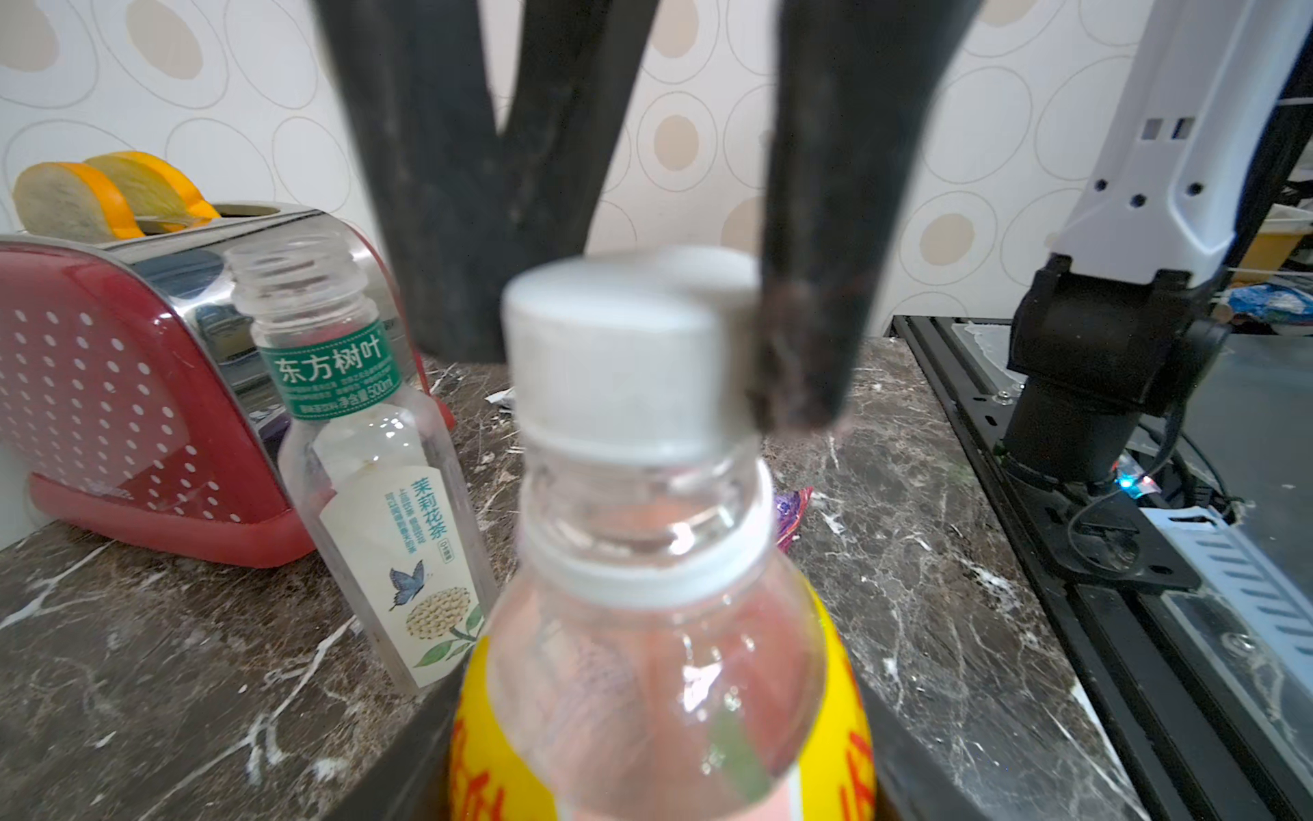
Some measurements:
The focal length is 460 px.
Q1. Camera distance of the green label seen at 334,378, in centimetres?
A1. Maybe 16.5 centimetres.

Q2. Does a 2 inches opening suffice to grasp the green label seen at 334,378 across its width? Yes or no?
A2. yes

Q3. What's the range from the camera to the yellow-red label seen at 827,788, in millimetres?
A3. I'd say 60 millimetres.

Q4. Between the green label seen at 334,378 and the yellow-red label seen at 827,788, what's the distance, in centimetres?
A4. About 18.2 centimetres, straight-line.

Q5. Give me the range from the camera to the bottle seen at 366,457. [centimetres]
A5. 17.6 centimetres or so.

